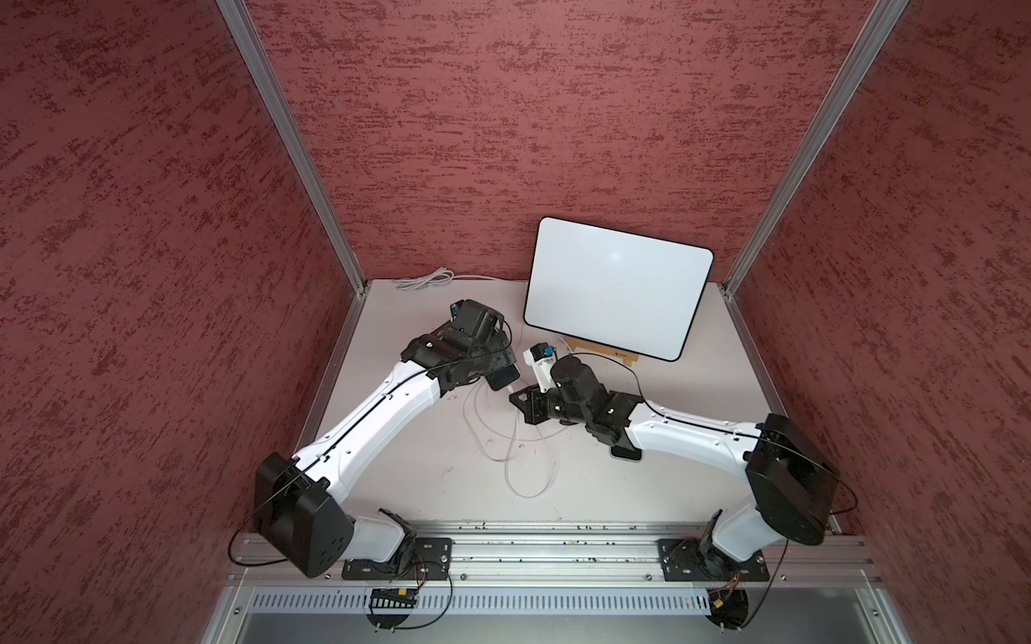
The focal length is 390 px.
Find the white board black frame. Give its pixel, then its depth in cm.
(625, 291), 91.8 cm
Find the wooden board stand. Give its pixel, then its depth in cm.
(627, 359), 102.2 cm
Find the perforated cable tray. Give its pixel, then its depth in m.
(338, 601), 0.709 m
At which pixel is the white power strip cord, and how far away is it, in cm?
(442, 274), 121.2 cm
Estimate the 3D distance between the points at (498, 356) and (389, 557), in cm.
36.5
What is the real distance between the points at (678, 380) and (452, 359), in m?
0.66
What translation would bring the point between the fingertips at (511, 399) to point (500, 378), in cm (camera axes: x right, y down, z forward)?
-2.2, -4.5, -0.5
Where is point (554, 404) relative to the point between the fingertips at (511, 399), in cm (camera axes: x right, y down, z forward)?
8.3, -1.2, -10.6
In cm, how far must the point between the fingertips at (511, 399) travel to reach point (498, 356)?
14.3
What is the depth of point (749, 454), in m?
0.46
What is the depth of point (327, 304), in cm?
108.6
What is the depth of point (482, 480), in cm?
85.2
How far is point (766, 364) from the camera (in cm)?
109.7
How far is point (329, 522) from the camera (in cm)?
40.4
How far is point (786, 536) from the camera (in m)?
0.47
